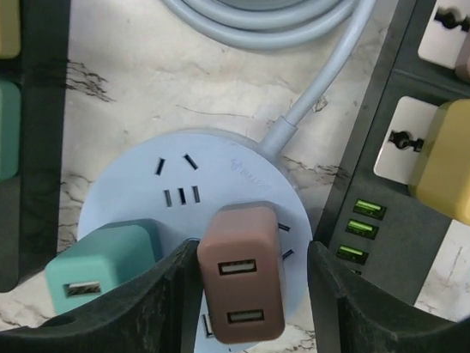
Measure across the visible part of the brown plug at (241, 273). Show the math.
True span ≈ 2.6 cm
Edges: (202, 277), (281, 269)
Span in pixels = sqrt((281 - 202)^2 + (277 - 269)^2) = 79 px
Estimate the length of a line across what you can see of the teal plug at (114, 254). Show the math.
True span ≈ 4.3 cm
Edges: (48, 288), (154, 235)
Span in pixels = sqrt((154 - 48)^2 + (288 - 235)^2) = 119 px
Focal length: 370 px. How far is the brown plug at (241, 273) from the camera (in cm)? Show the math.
Depth = focal length * true span / span in pixels = 370 * 2.6 / 79 = 12.2 cm
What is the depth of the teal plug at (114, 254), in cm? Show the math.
Depth = focal length * true span / span in pixels = 370 * 4.3 / 119 = 13.4 cm
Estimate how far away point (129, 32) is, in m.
0.176
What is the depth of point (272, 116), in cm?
18.3
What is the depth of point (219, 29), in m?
0.172
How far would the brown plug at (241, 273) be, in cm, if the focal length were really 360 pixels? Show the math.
Depth = focal length * true span / span in pixels = 360 * 2.6 / 79 = 11.8 cm
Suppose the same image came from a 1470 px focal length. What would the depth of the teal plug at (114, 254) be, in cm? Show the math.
Depth = focal length * true span / span in pixels = 1470 * 4.3 / 119 = 53.1 cm
